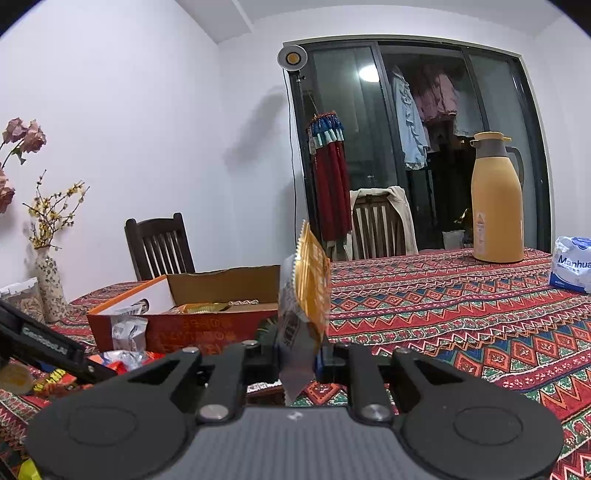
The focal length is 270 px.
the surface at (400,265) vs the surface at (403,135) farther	the surface at (403,135)
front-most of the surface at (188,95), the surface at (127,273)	the surface at (127,273)
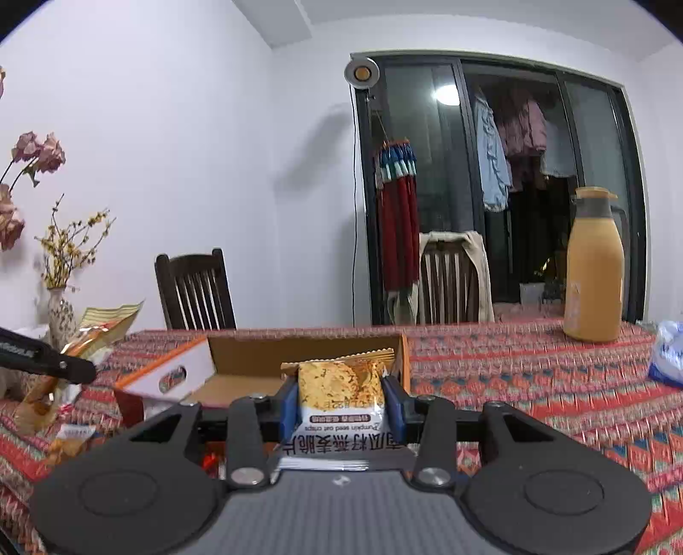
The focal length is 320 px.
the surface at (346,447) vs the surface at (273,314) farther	the surface at (273,314)
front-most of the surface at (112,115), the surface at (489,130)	the surface at (112,115)
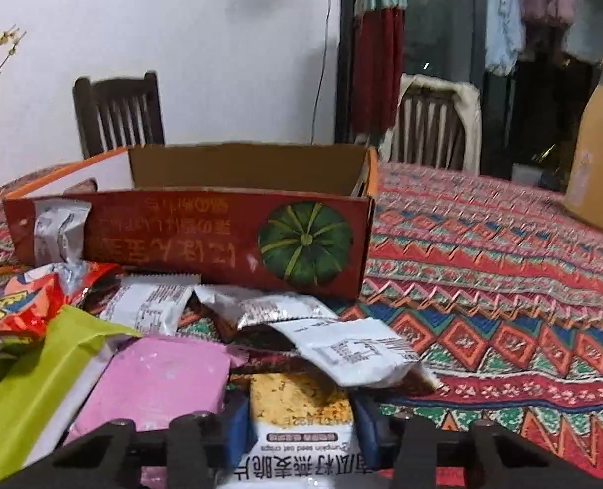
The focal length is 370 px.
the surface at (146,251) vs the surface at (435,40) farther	the surface at (435,40)
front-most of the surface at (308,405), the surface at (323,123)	the surface at (308,405)
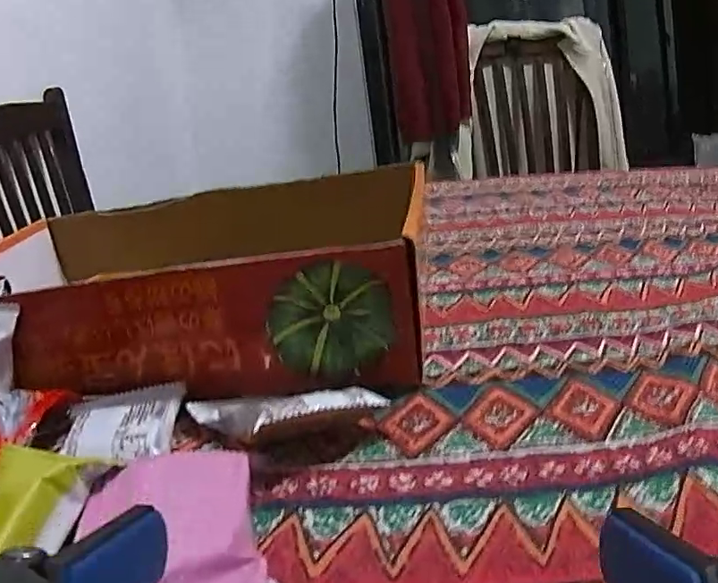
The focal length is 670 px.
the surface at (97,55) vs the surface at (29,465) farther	the surface at (97,55)
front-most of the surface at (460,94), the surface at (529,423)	the surface at (529,423)
